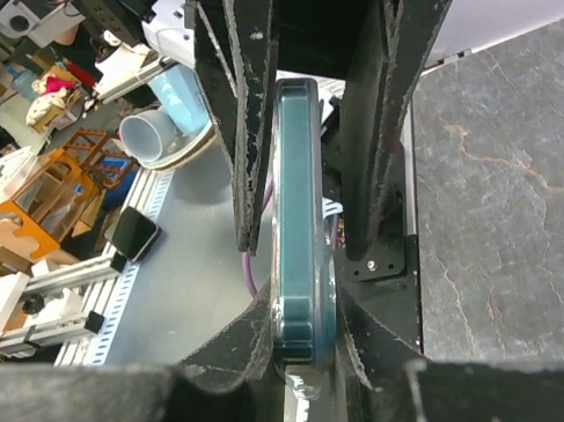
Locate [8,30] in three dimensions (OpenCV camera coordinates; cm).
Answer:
(-41.7, -27.7, 72.5)

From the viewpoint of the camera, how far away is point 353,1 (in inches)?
5.71

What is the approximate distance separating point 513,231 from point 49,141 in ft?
13.50

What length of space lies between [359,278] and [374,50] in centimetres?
38.5

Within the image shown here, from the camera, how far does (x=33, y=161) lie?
2514 mm

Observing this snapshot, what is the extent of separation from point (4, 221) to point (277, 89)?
259.3cm

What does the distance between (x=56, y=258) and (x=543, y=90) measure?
2457mm

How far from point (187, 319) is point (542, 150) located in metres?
0.48

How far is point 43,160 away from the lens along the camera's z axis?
2.72 meters

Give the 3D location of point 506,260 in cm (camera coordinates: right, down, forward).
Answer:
(21.3, 4.7, 41.4)

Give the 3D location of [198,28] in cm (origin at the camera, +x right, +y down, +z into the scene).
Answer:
(-2.7, -6.1, 15.3)

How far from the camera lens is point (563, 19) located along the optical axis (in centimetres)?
55.3

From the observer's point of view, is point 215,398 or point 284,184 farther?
point 284,184

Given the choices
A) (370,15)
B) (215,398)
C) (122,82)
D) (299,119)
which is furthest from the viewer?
(122,82)

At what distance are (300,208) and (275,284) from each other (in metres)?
0.02

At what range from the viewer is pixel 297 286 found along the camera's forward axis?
0.291 feet

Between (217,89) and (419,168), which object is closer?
(217,89)

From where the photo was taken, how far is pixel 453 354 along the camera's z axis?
0.39 meters

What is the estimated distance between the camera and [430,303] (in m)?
0.43

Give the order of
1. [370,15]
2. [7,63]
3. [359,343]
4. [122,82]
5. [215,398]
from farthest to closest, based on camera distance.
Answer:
[7,63], [122,82], [370,15], [359,343], [215,398]

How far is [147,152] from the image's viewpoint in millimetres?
823

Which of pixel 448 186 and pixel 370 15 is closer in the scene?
pixel 370 15

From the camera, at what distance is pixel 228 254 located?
65.1 cm
